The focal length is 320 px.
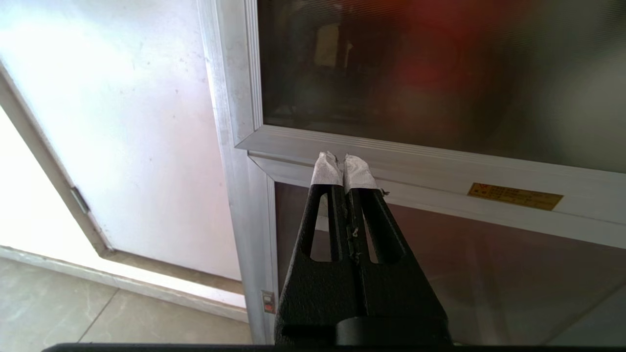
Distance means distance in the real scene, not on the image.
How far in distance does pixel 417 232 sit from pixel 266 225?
7.96 inches

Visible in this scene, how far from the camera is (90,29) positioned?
565 millimetres

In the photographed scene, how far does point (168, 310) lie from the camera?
44.35 inches

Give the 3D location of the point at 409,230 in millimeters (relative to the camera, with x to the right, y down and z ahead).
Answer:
(118, 66, 387)

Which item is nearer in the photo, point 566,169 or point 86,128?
point 566,169

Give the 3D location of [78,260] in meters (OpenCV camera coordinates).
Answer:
(-0.851, 0.305, 1.132)

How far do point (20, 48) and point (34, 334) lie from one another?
948 millimetres

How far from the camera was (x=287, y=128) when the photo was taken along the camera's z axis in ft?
1.129

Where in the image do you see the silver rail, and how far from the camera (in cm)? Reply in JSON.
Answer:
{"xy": [440, 170], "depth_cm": 32.3}

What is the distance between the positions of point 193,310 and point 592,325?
1.116 metres

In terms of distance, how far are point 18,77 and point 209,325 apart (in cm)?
89.2

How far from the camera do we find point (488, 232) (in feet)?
1.175

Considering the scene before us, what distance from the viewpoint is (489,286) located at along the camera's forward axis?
41.7cm

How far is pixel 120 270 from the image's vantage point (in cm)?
109.2

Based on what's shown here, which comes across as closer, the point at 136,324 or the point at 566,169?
the point at 566,169

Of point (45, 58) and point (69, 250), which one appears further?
point (69, 250)

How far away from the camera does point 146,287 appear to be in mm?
1116

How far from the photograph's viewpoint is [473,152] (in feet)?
1.057
